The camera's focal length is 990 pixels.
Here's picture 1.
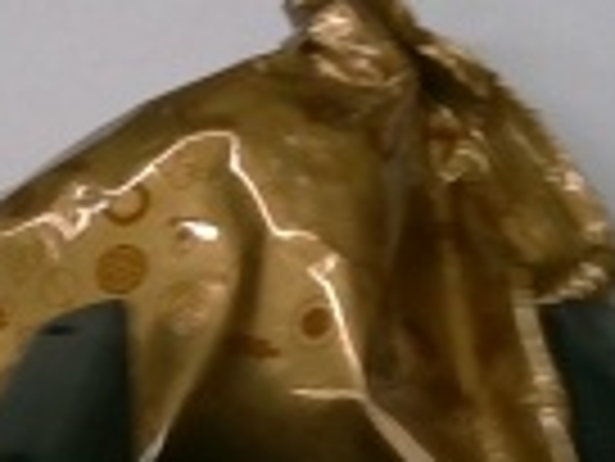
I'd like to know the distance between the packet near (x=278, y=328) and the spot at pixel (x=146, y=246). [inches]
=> 0.6in
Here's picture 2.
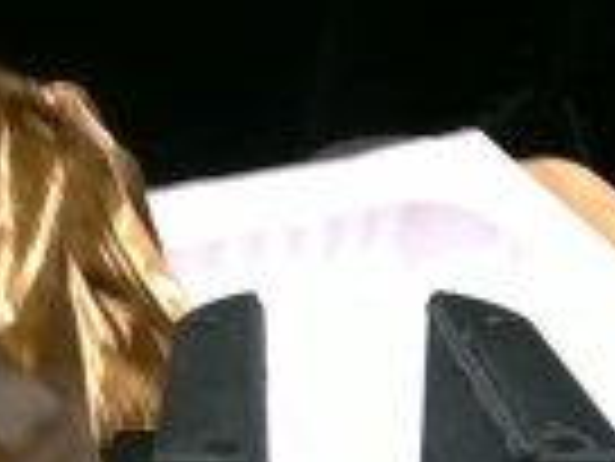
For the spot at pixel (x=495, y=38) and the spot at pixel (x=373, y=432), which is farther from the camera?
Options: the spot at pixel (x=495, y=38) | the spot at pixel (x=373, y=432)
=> the spot at pixel (x=495, y=38)
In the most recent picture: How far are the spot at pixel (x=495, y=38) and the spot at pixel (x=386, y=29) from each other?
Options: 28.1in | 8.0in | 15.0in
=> 8.0in
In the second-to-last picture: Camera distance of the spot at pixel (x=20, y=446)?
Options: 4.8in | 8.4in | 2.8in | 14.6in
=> 2.8in
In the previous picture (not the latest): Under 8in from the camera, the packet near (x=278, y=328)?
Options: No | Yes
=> Yes
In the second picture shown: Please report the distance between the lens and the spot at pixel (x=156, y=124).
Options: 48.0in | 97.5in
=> 48.0in
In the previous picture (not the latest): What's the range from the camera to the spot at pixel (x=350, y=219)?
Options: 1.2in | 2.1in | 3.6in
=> 3.6in
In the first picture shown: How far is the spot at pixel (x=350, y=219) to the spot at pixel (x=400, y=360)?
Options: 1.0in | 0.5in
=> 0.5in
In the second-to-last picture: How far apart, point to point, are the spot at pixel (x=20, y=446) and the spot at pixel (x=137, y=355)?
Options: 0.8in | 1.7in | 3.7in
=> 0.8in
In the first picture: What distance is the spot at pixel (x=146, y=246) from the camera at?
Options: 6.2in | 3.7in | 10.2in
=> 3.7in
